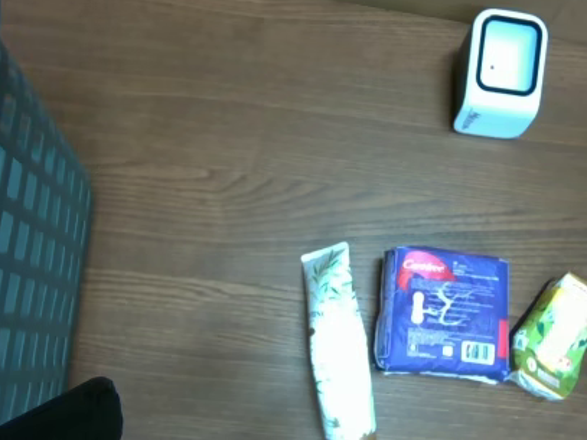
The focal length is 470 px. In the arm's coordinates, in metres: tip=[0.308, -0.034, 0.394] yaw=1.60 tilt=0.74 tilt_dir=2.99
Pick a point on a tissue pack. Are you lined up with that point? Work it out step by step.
Tissue pack: at (444, 297)
Spot straight below the gripper: (290, 375)
Gap right in the picture ≈ 0.145 m
Gap up in the picture ≈ 0.076 m
Picture right, in the arm's axes = (cos(yaw), sin(yaw)) = (cos(1.60), sin(1.60)) = (-0.029, 1.000)
Picture up, in the arm's axes = (-sin(yaw), cos(yaw)) = (-1.000, -0.029)
Move = gap right · picture right + gap up · picture up = 0.145 · (-0.029, 1.000) + 0.076 · (-1.000, -0.029) = (-0.080, 0.143) m
Target = tip + move = (0.308, -0.034) + (-0.080, 0.143) = (0.228, 0.109) m
Length of the move = √((-0.080)² + 0.143²) = 0.164 m
Lined up (within 0.02 m)? 0.164 ≥ 0.02, so no
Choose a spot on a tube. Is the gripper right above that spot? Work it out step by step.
Tube: at (338, 345)
Spot straight below the gripper: (290, 375)
Gap right in the picture ≈ 0.042 m
Gap up in the picture ≈ 0.028 m
Picture right, in the arm's axes = (cos(yaw), sin(yaw)) = (cos(1.60), sin(1.60)) = (-0.029, 1.000)
Picture up, in the arm's axes = (-sin(yaw), cos(yaw)) = (-1.000, -0.029)
Move = gap right · picture right + gap up · picture up = 0.042 · (-0.029, 1.000) + 0.028 · (-1.000, -0.029) = (-0.029, 0.041) m
Target = tip + move = (0.308, -0.034) + (-0.029, 0.041) = (0.279, 0.007) m
Length of the move = √((-0.029)² + 0.041²) = 0.050 m
Lined up (within 0.02 m)? 0.050 ≥ 0.02, so no
